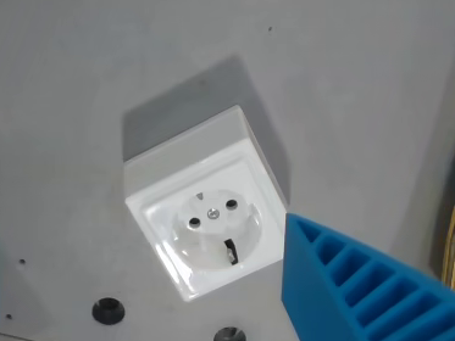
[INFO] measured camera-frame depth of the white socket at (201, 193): 32.8 centimetres
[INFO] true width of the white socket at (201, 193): 6.2 centimetres
